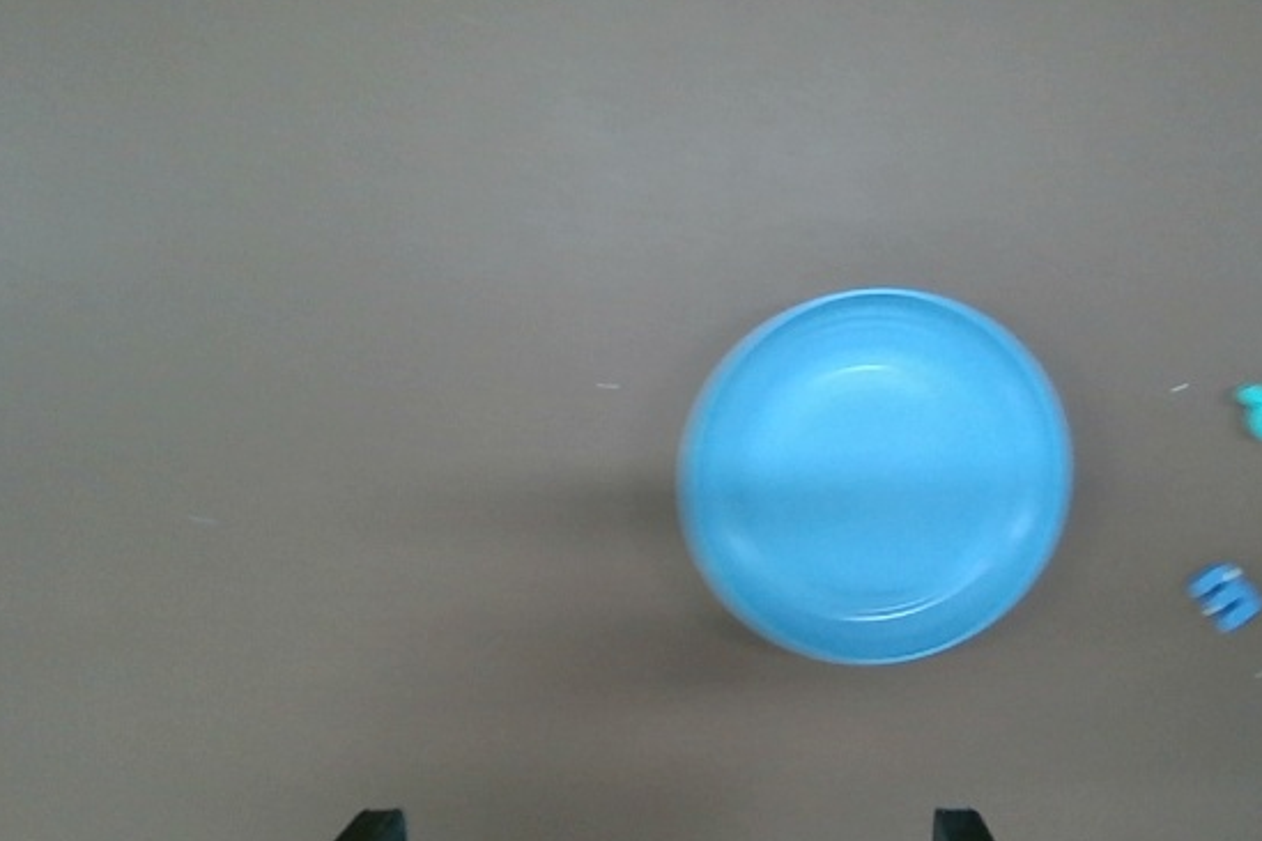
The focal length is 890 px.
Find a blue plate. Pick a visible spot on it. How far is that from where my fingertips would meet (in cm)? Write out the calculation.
Where the fingertips would meet: at (673, 829), depth ≈ 16.4 cm
Blue plate: at (876, 469), depth ≈ 47.8 cm
Forward = object depth − fingertip depth = 47.8 − 16.4 = 31.4 cm
Right of the fingertips ≈ 9.0 cm
Down from the fingertips ≈ -7.4 cm
Distance = √(forward² + right² + down²) = √(31.4² + 9.0² + (-7.4)²) = 33.5 cm
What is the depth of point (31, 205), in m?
0.46
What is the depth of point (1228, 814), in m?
0.52
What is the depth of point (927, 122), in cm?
44.6
